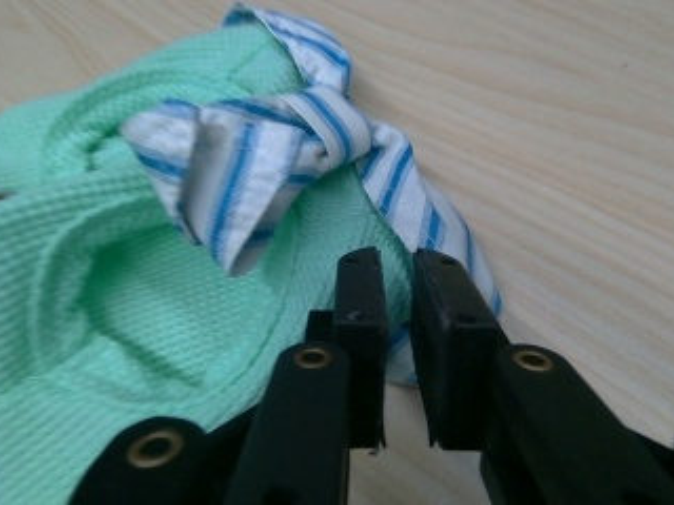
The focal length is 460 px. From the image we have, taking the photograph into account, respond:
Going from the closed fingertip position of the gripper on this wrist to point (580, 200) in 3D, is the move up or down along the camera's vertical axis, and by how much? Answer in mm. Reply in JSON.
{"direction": "up", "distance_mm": 25}

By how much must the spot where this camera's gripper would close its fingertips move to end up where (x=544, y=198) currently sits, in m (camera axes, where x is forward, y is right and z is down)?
(0.031, 0.054, -0.026)

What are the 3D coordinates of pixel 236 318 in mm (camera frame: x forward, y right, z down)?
(109, -24, 16)

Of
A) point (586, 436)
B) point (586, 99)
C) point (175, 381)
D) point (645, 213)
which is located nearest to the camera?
point (586, 436)

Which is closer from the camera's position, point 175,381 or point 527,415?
point 527,415

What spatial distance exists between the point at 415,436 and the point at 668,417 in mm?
63

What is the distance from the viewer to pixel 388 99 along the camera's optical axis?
169 millimetres

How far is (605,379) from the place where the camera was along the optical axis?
0.116 m

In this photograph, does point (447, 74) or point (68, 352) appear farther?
point (447, 74)

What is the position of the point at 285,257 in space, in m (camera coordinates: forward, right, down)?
(0.115, -0.013, 0.001)

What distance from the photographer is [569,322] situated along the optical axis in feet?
0.406

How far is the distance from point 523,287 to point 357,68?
0.105 metres

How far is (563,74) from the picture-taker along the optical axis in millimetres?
169

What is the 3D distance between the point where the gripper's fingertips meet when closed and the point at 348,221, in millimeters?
20

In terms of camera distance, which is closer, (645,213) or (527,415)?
(527,415)

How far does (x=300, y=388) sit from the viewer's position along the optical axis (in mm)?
62

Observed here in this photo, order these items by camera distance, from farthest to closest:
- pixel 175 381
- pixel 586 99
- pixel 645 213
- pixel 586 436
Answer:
pixel 586 99, pixel 645 213, pixel 175 381, pixel 586 436

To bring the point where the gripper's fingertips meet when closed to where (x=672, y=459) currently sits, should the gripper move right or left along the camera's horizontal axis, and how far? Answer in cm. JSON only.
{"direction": "right", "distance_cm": 3.0}

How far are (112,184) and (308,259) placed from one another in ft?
0.172

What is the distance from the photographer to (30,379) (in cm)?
10.2

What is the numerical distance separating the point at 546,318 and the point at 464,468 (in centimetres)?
4.6

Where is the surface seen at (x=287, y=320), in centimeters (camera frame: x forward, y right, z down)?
(10.3, -1.1, 1.5)

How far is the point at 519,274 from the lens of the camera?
0.132 meters

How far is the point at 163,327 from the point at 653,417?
0.123 meters

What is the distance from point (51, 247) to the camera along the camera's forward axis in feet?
0.347

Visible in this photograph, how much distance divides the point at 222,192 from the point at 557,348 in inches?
3.74

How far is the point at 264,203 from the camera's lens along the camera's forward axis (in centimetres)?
10.2
